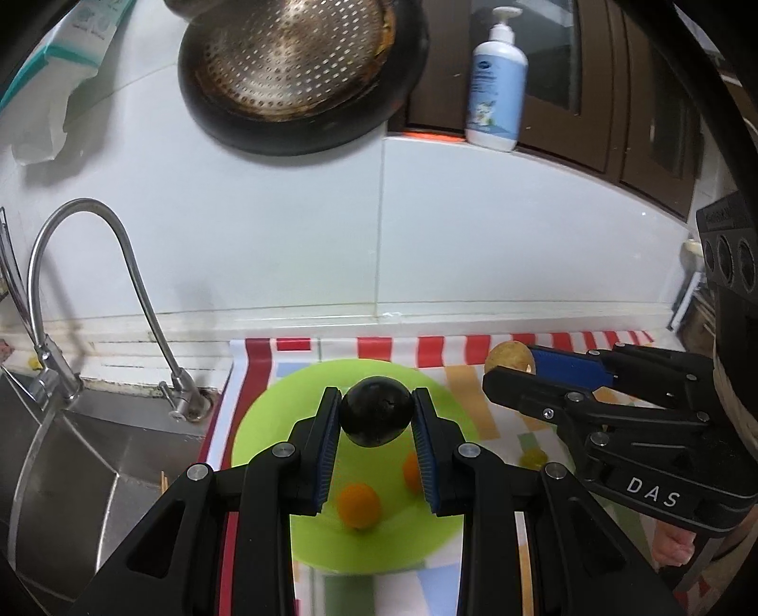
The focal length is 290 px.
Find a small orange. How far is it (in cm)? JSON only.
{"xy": [359, 505], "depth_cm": 17.5}
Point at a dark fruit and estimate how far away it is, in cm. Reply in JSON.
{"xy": [377, 407], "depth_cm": 10.5}
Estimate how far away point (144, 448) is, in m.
0.228
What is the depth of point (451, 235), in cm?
29.3
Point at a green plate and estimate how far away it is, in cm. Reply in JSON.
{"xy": [409, 533], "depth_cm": 17.3}
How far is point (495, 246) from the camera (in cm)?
30.5
